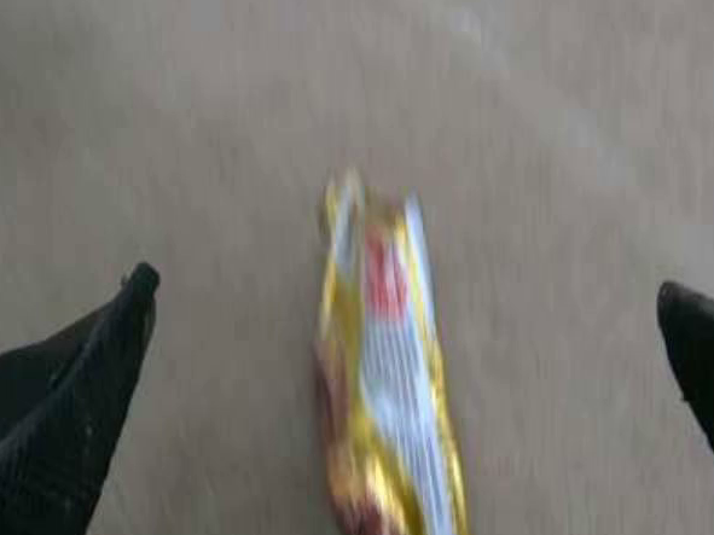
- depth separation point (292, 466) to point (532, 335): 40 mm
- which nearer point (579, 94) or point (297, 395): Point (297, 395)
- point (570, 472) depth: 221 mm
- point (195, 40) z distance from camera: 333 mm
- point (500, 111) camera distance: 362 mm
- Distance (point (297, 395), point (500, 111)): 201 mm
- Euclidean distance point (292, 466) to point (532, 335): 114 mm
